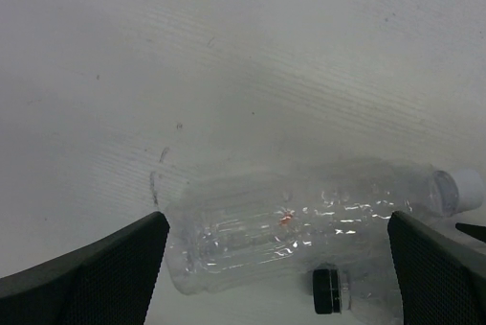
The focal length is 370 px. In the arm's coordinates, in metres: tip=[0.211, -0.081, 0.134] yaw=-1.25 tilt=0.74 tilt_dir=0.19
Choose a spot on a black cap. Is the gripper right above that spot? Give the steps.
Black cap: at (326, 282)
Where the gripper would land: (259, 193)
Gap right in the picture ≈ 0.047 m
Gap up in the picture ≈ -0.061 m
Picture right, in the arm's axes = (cos(yaw), sin(yaw)) = (cos(-1.25), sin(-1.25)) = (0.315, -0.949)
Picture up, in the arm's axes = (-sin(yaw), cos(yaw)) = (0.949, 0.315)
Move = gap right × picture right + gap up × picture up = 0.047 × (0.315, -0.949) + (-0.061) × (0.949, 0.315) = (-0.043, -0.064) m
Target = tip + move = (0.211, -0.081) + (-0.043, -0.064) = (0.168, -0.145) m
Distance to move = √((-0.043)² + (-0.064)²) = 0.077 m
Lined up (within 0.02 m)? 0.077 ≥ 0.02, so no
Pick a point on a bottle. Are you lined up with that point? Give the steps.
Bottle: at (262, 224)
Where the gripper would land: (259, 193)
Gap right in the picture ≈ 0.002 m
Gap up in the picture ≈ -0.023 m
Picture right, in the arm's axes = (cos(yaw), sin(yaw)) = (cos(-1.25), sin(-1.25)) = (0.315, -0.949)
Picture up, in the arm's axes = (-sin(yaw), cos(yaw)) = (0.949, 0.315)
Move = gap right × picture right + gap up × picture up = 0.002 × (0.315, -0.949) + (-0.023) × (0.949, 0.315) = (-0.021, -0.009) m
Target = tip + move = (0.211, -0.081) + (-0.021, -0.009) = (0.190, -0.090) m
Distance to move = √((-0.021)² + (-0.009)²) = 0.023 m
Lined up (within 0.02 m)? 0.023 ≥ 0.02, so no
